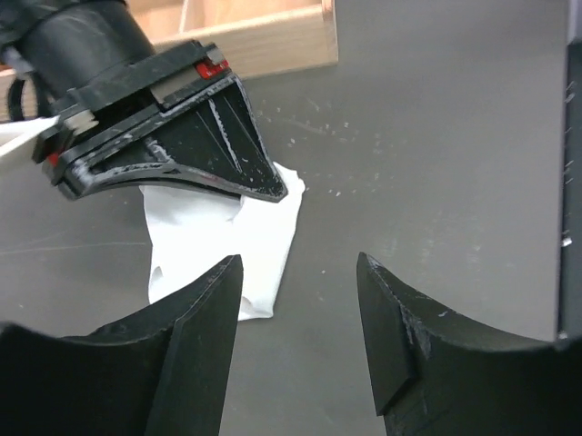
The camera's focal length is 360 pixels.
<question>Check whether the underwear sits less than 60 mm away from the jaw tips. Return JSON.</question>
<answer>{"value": false}</answer>
